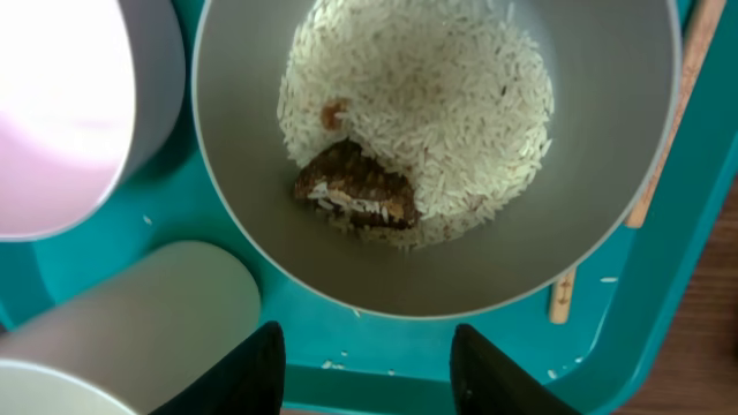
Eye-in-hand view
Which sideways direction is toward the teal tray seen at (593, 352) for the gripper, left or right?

right

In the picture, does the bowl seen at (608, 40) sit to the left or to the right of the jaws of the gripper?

right

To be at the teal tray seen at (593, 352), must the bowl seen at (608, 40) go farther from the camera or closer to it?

farther

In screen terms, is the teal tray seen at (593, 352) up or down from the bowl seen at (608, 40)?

down

